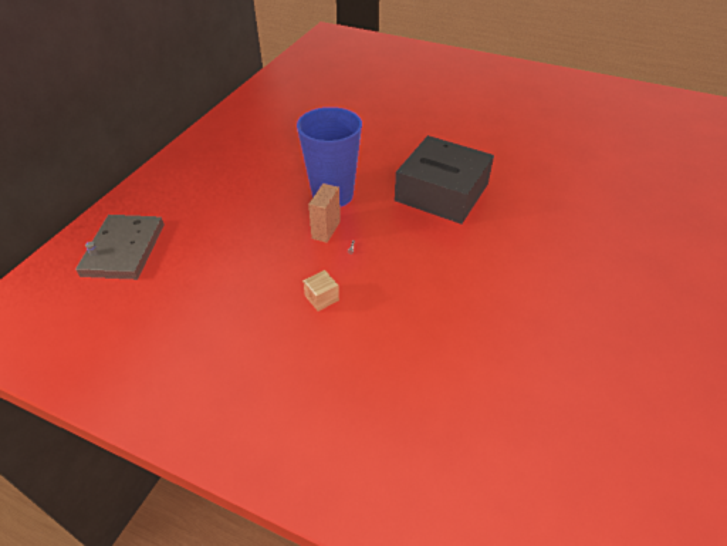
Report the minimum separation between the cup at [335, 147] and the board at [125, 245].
Approx. 18.7 cm.
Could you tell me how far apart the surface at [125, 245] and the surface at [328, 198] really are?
Approx. 24.3 cm.
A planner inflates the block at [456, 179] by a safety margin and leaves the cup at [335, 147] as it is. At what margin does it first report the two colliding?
Approx. 4.9 cm.
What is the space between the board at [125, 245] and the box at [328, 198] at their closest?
Approx. 18.7 cm.
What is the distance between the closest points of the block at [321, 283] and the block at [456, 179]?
Approx. 17.1 cm.
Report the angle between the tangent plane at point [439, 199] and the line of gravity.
Approx. 0°.
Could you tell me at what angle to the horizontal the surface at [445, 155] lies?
Approx. 1°.
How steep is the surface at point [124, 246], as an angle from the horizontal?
Approx. 1°.
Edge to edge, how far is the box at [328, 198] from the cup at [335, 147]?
Approx. 1.5 cm.
